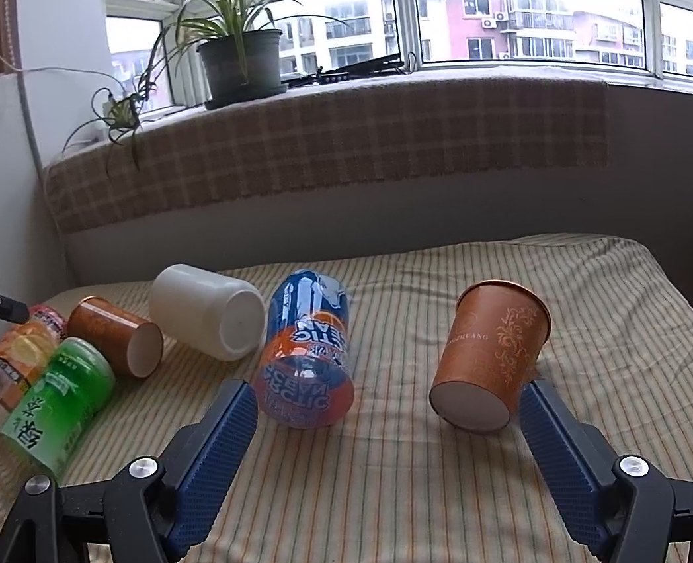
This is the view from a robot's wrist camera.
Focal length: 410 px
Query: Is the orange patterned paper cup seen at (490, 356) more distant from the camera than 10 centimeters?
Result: Yes
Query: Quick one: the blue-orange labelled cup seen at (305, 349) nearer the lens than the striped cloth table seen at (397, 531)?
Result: No
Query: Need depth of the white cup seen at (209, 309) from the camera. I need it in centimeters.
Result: Roughly 30.6 centimeters
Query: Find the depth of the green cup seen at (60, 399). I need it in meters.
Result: Roughly 0.251 meters
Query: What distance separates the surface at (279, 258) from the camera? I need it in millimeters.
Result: Roughly 588 millimeters
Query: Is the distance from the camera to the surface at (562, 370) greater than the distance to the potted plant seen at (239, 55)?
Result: No
